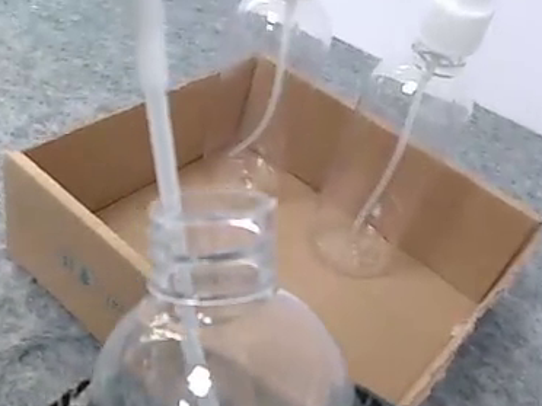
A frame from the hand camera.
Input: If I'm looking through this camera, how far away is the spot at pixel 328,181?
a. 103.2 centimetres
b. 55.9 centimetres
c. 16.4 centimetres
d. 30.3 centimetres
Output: d
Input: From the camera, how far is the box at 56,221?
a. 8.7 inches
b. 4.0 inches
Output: a
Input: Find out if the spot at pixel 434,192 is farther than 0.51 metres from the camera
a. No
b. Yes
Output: a
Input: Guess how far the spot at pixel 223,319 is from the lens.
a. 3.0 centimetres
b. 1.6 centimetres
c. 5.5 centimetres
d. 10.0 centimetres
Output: d
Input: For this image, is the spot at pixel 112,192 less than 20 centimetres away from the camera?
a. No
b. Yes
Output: a
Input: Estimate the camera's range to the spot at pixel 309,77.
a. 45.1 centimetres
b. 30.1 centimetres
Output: b
